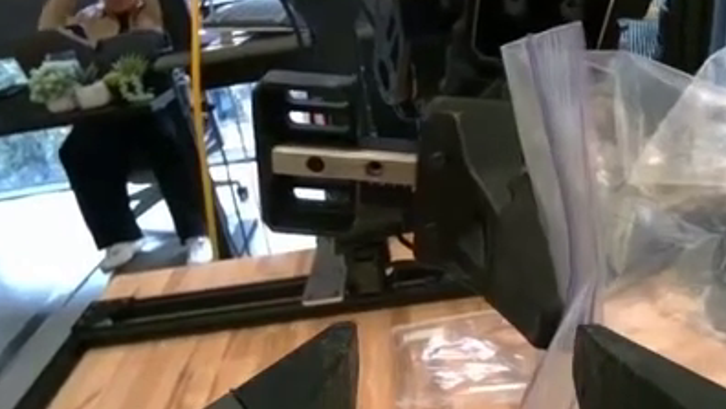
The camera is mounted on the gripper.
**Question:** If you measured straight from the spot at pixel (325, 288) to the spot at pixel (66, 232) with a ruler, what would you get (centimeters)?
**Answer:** 309.7 cm

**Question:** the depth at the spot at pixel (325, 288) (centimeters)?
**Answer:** 74.4 cm

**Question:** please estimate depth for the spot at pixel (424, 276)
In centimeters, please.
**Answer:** 72.7 cm

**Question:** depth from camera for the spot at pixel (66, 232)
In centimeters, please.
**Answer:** 340.9 cm

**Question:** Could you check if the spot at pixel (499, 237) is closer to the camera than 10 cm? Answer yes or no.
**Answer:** no

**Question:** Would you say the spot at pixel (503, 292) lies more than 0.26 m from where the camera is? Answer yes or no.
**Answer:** no

